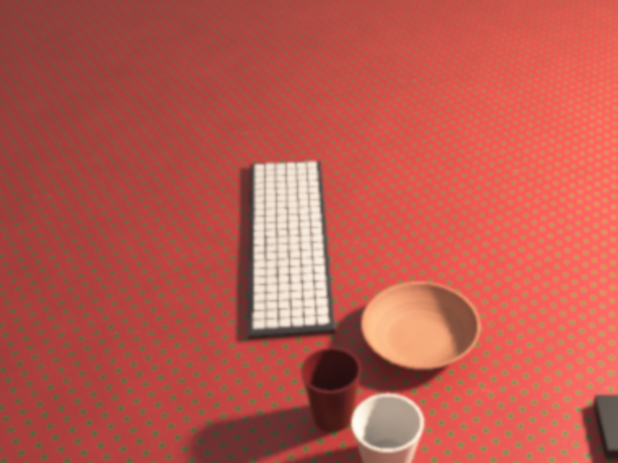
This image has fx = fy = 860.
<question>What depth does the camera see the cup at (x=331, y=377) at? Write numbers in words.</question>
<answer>one hundred nineteen centimetres</answer>
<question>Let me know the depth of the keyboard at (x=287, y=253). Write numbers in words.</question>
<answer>one hundred forty-four centimetres</answer>
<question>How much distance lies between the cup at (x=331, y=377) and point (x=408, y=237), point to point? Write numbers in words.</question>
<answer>thirty-eight centimetres</answer>
